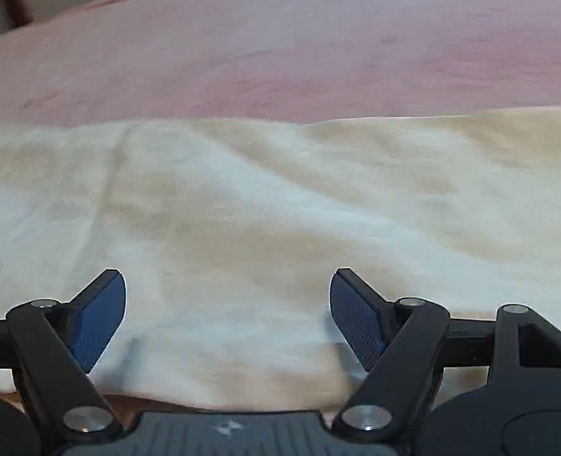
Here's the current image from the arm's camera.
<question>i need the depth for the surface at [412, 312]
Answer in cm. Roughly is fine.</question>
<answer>10 centimeters.</answer>
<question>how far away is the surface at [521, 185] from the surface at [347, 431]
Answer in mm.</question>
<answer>The distance is about 194 millimeters.</answer>
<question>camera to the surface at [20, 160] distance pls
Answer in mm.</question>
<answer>Maybe 325 millimeters.</answer>
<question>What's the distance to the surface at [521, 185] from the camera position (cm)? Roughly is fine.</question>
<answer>About 21 centimeters from the camera.</answer>
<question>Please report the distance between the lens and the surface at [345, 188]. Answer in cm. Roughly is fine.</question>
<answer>Depth: 23 centimeters.</answer>
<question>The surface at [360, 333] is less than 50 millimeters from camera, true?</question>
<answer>no</answer>
